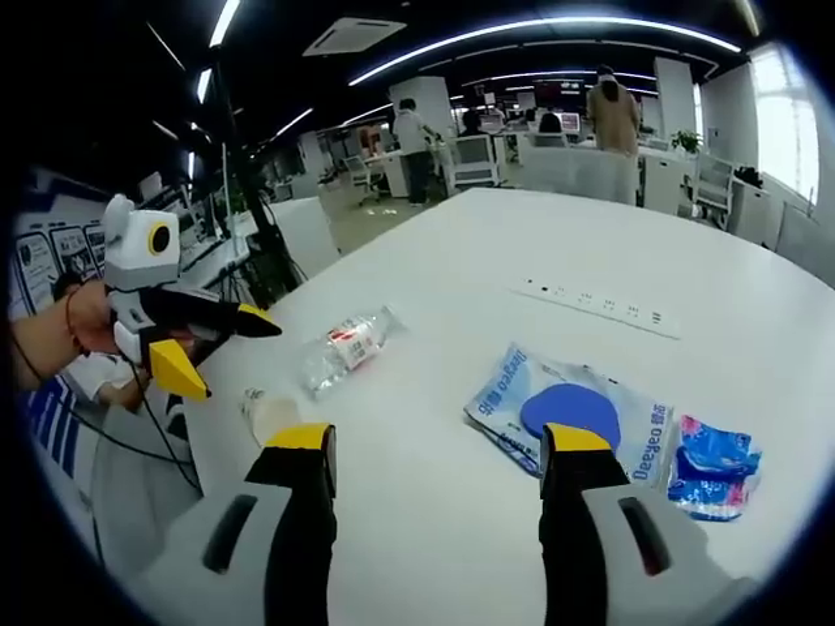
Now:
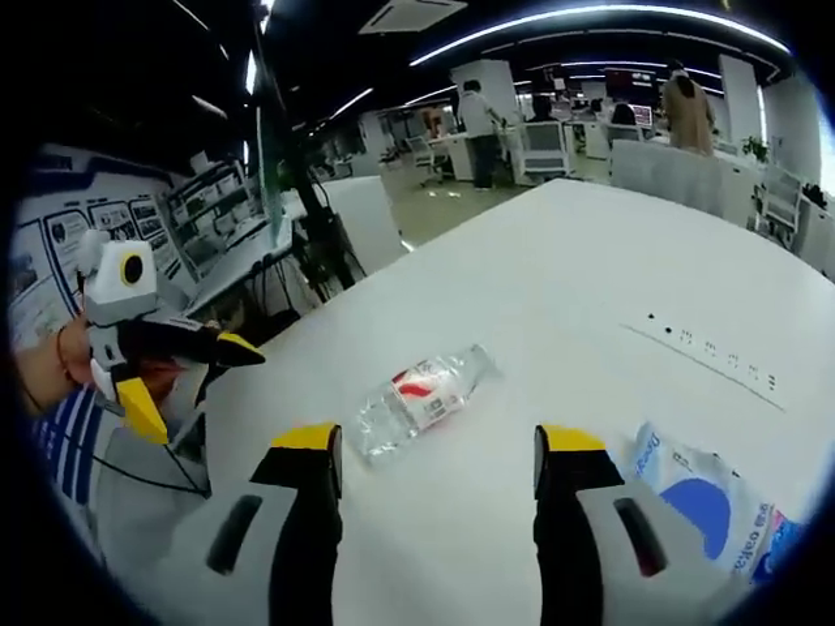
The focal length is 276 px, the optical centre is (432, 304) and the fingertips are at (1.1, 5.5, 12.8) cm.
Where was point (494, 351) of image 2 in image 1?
[401, 314]
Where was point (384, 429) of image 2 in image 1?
[321, 369]
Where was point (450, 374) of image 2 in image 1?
[367, 326]
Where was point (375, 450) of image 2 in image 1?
[317, 386]
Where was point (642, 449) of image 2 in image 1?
[508, 363]
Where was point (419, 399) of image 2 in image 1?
[344, 342]
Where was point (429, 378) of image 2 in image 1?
[352, 330]
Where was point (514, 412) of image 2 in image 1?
[421, 355]
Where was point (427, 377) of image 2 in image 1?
[350, 329]
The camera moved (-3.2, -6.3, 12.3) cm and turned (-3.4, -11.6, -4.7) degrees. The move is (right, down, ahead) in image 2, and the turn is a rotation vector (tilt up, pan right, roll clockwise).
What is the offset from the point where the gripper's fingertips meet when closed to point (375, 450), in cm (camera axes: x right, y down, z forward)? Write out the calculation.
In image 1: (317, 386)
Lens distortion: too large to triangulate
Estimated depth ≈ 24.4 cm
Right of the camera ≈ -5.8 cm
Down from the camera ≈ 14.7 cm
Offset = (right, down, depth) − fingertips = (-5.8, 14.7, 24.4) − (1.1, 5.5, 12.8) = (-6.9, 9.2, 11.6) cm
Between the fingers? no
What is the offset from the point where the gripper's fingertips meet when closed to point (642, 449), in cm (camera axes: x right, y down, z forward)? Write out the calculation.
In image 1: (508, 363)
Lens distortion: too large to triangulate
Estimated depth ≈ 15.1 cm
Right of the camera ≈ 17.1 cm
Down from the camera ≈ 11.8 cm
Offset = (right, down, depth) − fingertips = (17.1, 11.8, 15.1) − (1.1, 5.5, 12.8) = (16.0, 6.3, 2.3) cm
Between the fingers? no
